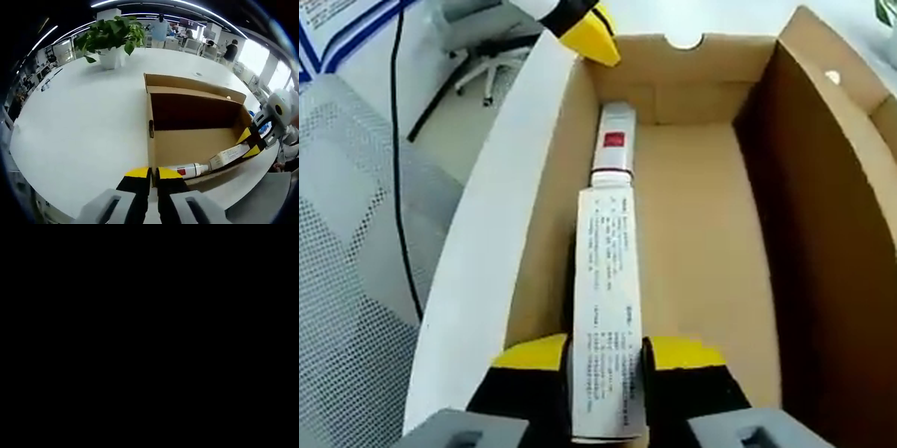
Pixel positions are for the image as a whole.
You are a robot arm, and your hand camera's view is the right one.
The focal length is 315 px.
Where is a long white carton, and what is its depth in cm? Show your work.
Pixel: (609, 279)
Opposite edges: (574, 315), (640, 312)
Size in pixels = sqrt((640 - 574)^2 + (315 - 312)^2) = 66 px
True size ≈ 2.6 cm
Distance = focal length * true size / size in pixels = 315 * 2.6 / 66 = 12.4 cm
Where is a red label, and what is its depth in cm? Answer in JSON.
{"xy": [614, 131], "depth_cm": 23.1}
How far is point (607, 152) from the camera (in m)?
0.219
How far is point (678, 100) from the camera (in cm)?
24.8
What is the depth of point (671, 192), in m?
0.227
